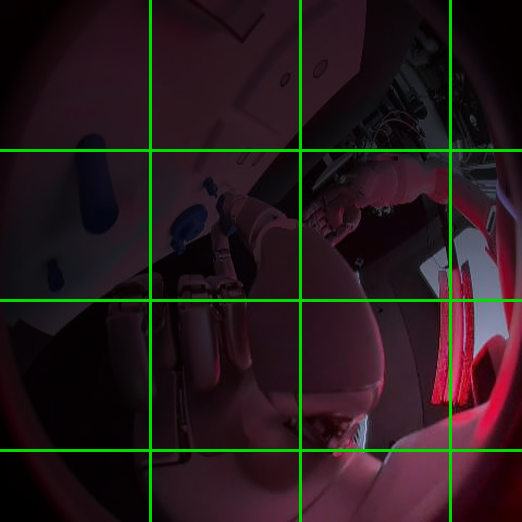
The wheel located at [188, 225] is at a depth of 0.191 metres.
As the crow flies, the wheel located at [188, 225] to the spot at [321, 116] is 0.277 metres.
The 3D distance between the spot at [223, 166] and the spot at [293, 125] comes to 0.121 metres.
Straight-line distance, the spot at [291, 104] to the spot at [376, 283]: 2.615 metres.
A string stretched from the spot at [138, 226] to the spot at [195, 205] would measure 0.081 metres.
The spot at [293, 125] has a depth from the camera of 0.179 metres.
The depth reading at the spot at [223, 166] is 0.152 metres.
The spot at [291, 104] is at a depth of 0.132 metres.
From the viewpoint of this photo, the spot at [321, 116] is 0.206 metres away.
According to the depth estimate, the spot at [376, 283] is 1.893 metres from the camera.
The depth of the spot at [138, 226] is 0.127 metres.
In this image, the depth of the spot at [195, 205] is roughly 0.188 metres.
